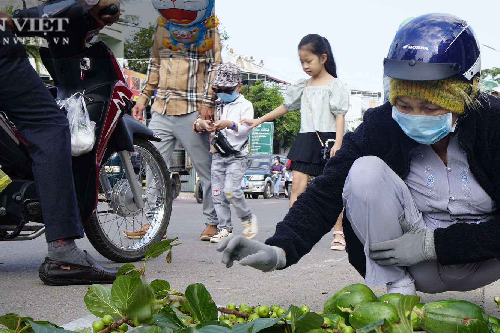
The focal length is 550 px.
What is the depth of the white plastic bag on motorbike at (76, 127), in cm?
325.4
